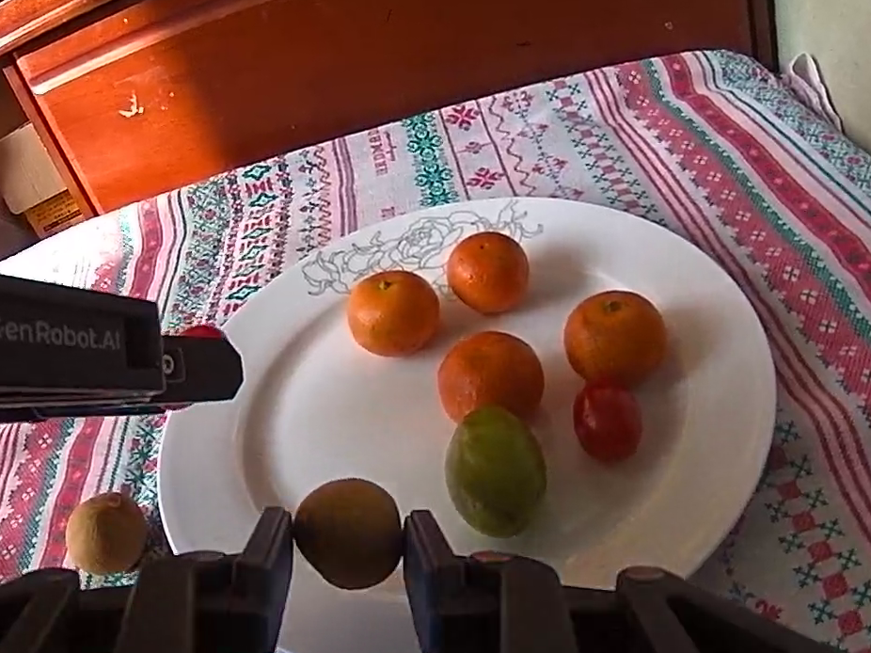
If a plate must go to the right of both the brown fruit at 349,545 and the green fruit at 495,472 in the image, which one must it go beside, the brown fruit at 349,545 or the green fruit at 495,472?
the green fruit
If the green fruit at 495,472 and the brown fruit at 349,545 swapped places, which one would move rightward in the picture, the brown fruit at 349,545 or the green fruit at 495,472?
the brown fruit
